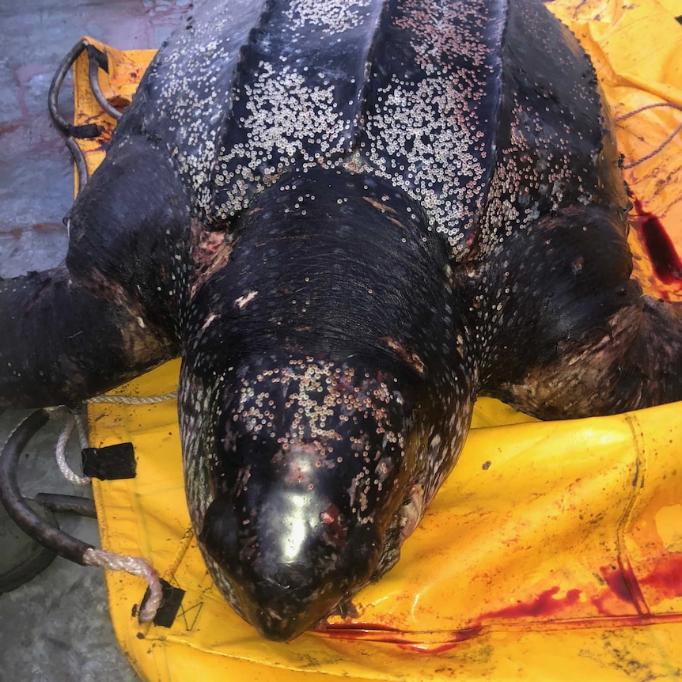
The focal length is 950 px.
**Question:** the depth at the black tape patch at <110, 462>?
**Answer:** 1.24 m

**Question:** What is the longest dimension of the black tape patch at <110, 462>?
**Answer:** 0.07 m

